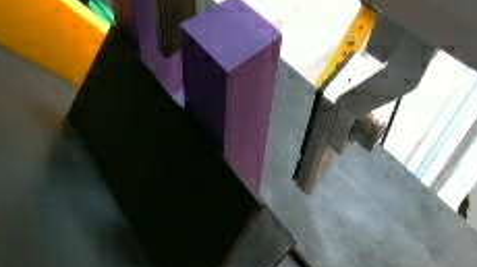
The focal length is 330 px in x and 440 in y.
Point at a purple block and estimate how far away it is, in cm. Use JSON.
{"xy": [231, 54], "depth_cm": 12.2}
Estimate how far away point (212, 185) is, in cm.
13.7
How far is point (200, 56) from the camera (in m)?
0.127
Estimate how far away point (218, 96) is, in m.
0.127
